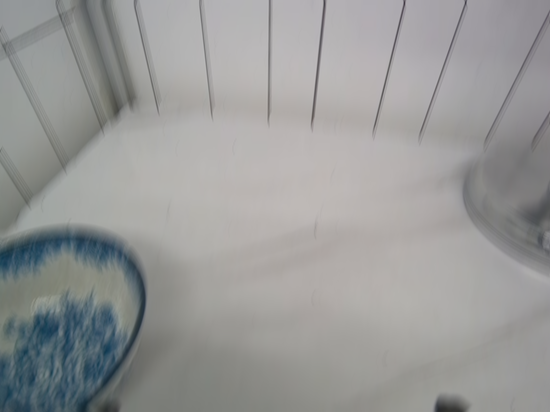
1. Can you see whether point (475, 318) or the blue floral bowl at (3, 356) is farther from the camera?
Point (475, 318)
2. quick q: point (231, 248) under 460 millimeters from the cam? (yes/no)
Yes
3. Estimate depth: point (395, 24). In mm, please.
~320 millimeters
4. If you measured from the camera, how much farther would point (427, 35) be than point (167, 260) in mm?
~79 millimeters
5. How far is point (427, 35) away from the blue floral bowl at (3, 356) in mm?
~404 millimeters
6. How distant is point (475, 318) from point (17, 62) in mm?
~449 millimeters
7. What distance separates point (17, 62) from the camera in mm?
~323 millimeters
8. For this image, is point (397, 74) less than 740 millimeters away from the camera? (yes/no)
Yes
